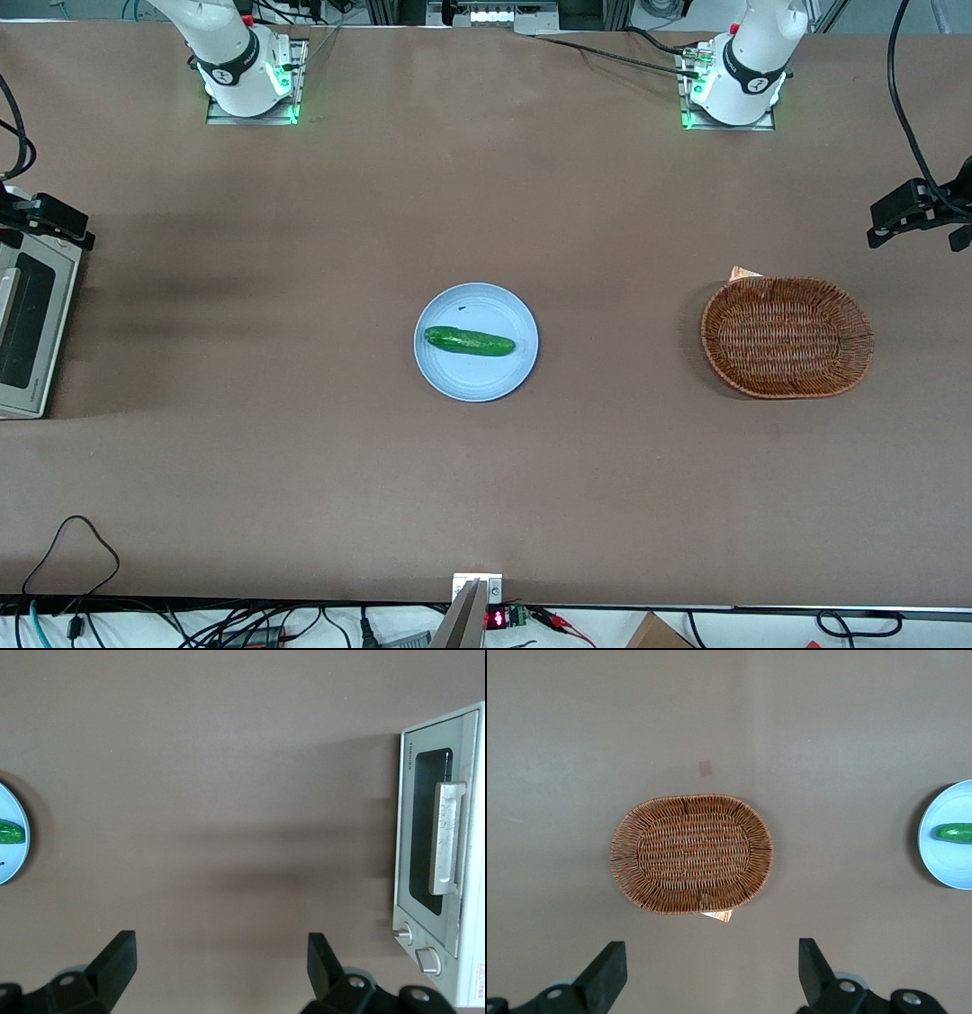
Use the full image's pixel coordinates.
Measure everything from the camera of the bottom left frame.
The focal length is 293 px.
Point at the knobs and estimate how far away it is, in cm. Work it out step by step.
Position in the image: (429, 958)
Edge pixels: (419, 964), (439, 958)
Size in the image = sqrt((439 - 419)**2 + (964 - 958)**2) = 21 px
True size ~ 2.7 cm
Distance = focal length * true size / size in the image = 293 * 2.7 / 21 = 37.7 cm
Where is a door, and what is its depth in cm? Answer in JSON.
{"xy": [415, 848], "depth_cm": 45.0}
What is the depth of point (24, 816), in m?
0.53
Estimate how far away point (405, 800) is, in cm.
47.6
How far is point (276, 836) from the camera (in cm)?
53.9
